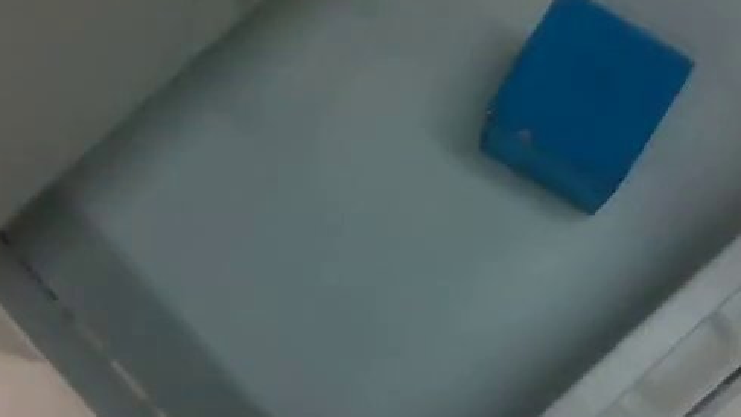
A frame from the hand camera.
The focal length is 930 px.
(1) Estimate depth: the handle. I need it in cm. Round it. Number only.
Solution: 34
(2) What is the Euclidean distance between the open drawer at (394, 362) and the handle at (691, 378), in cm? Round it. Number only.
Solution: 11
(3) What width must the gripper clear to close on the block, in cm? Round it. Number only.
Solution: 5
